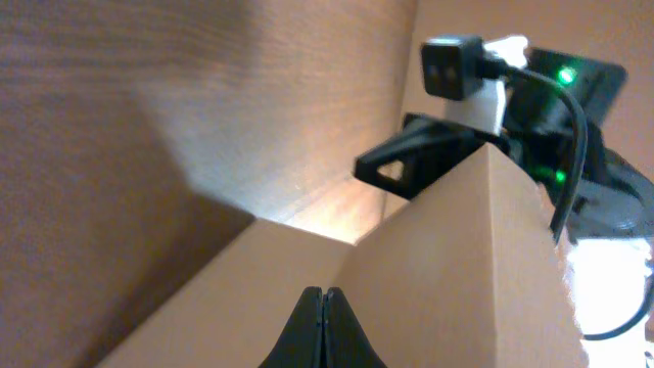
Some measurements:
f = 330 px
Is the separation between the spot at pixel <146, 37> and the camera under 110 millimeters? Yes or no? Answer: No.
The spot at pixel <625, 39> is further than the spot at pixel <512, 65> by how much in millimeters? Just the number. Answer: 418
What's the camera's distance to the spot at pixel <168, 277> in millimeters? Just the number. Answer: 225
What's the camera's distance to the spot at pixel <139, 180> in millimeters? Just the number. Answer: 189
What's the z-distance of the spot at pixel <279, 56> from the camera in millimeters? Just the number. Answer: 296
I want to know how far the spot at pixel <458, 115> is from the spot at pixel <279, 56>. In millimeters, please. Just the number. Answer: 161
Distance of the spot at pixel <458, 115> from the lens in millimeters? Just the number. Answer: 258
